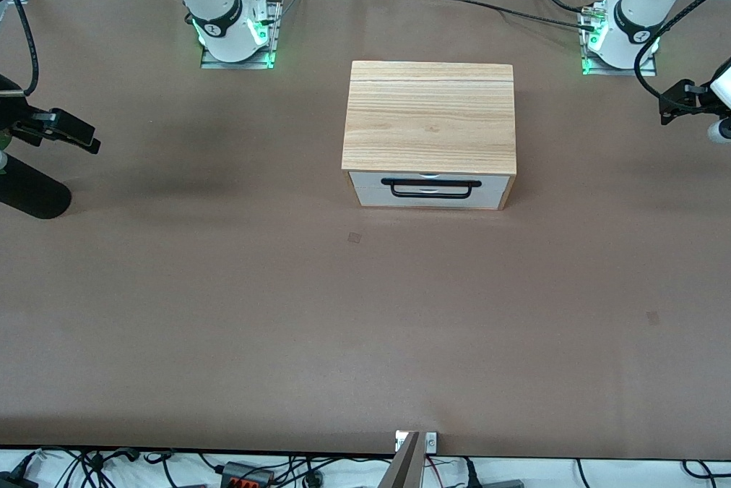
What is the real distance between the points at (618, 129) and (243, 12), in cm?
100.0
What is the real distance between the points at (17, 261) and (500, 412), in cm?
115.4
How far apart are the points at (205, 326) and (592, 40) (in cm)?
120.7
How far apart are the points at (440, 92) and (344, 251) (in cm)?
42.0
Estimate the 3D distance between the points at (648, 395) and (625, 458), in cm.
13.8
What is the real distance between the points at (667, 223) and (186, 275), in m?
1.129
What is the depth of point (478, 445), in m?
0.962
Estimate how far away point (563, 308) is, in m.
1.058
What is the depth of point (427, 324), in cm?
104.6
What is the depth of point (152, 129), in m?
1.211
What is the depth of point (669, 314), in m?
1.050
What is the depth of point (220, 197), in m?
1.151
